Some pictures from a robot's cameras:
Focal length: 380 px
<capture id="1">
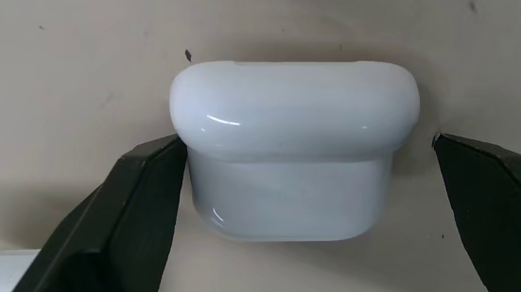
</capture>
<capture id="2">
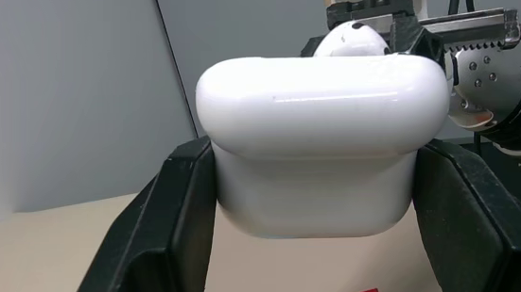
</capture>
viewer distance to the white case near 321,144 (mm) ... 73
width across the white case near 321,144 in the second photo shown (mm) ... 46
